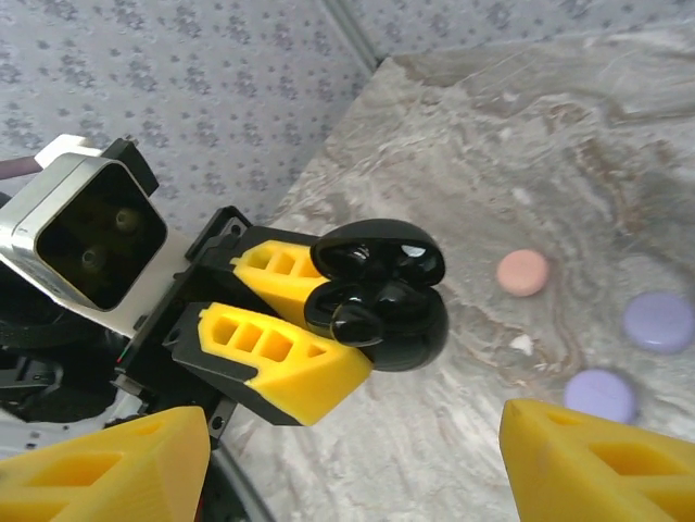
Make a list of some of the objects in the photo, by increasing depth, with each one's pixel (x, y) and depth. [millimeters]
purple round disc: [664, 322], 326 mm
purple round disc: [599, 393], 327 mm
pink round disc: [523, 272], 416 mm

